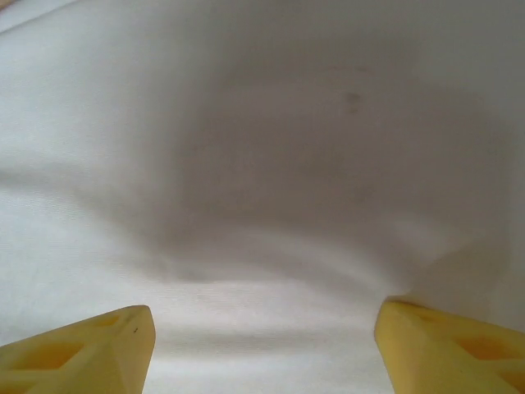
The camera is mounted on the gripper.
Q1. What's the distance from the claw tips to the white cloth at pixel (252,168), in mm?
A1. Estimated at 44 mm.

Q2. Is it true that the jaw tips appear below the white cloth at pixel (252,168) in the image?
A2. Yes.

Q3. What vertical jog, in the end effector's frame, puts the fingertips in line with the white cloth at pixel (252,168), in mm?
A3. Move the gripper 41 mm up.

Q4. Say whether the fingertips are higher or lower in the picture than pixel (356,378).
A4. The fingertips are higher in the picture.

